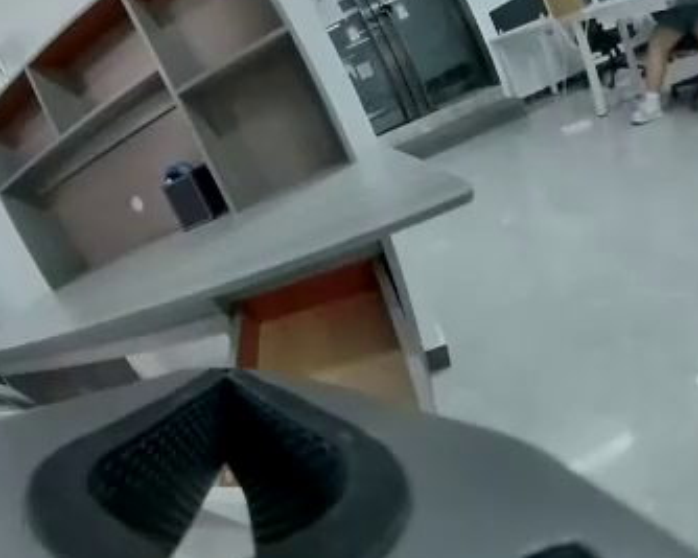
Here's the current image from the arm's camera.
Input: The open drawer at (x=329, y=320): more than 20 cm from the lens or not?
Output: yep
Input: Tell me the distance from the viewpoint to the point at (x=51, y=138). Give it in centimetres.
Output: Estimated at 53.2 cm.
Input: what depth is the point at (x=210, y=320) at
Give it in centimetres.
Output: 36.0 cm.
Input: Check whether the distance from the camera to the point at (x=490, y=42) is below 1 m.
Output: nope
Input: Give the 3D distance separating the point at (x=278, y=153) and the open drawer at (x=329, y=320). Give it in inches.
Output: Roughly 16.5 in.
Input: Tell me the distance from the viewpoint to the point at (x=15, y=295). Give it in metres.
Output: It's roughly 0.790 m from the lens.
